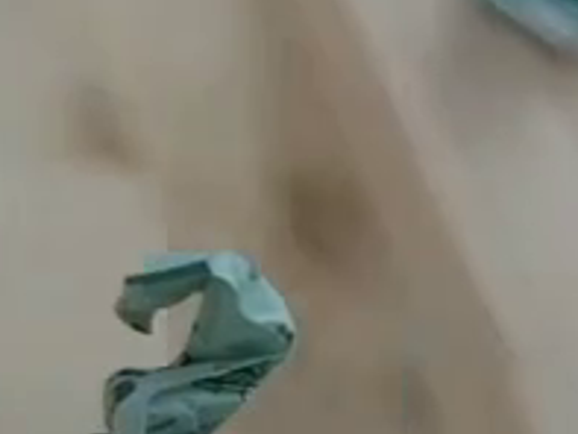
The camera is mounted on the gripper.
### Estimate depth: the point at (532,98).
221mm

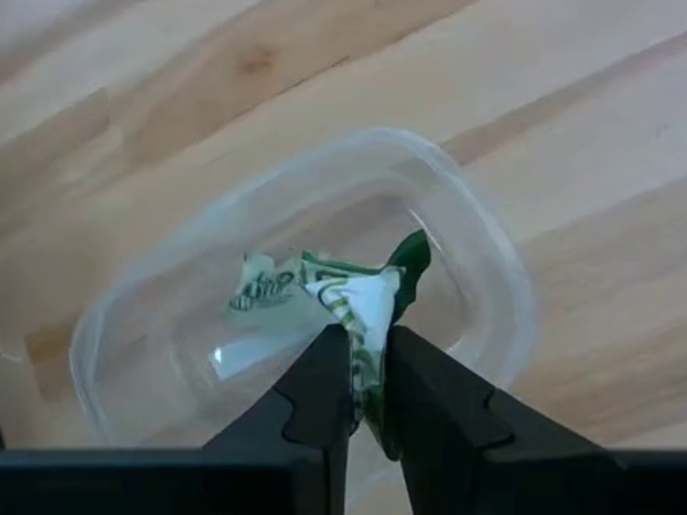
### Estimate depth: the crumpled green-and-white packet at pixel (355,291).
110mm

